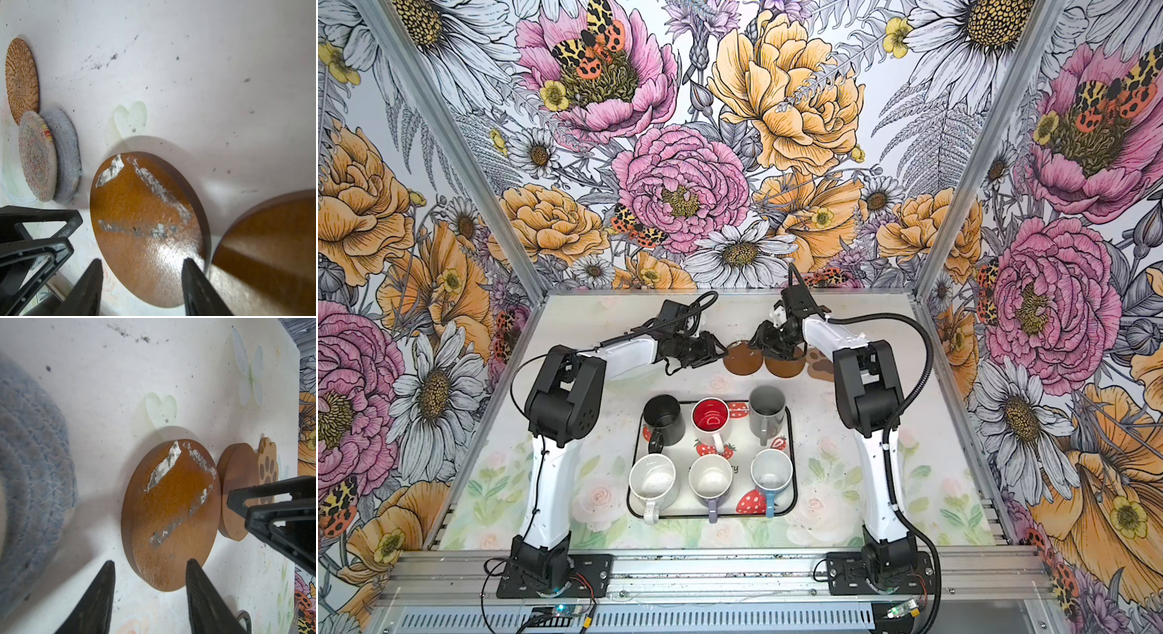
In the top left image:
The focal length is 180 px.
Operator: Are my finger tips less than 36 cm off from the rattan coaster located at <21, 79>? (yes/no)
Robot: yes
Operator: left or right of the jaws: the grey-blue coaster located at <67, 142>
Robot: left
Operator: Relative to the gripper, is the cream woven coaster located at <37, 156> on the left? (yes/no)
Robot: yes
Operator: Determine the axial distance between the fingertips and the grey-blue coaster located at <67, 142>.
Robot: ~115 mm
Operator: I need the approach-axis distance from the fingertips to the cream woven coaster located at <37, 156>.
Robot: ~147 mm
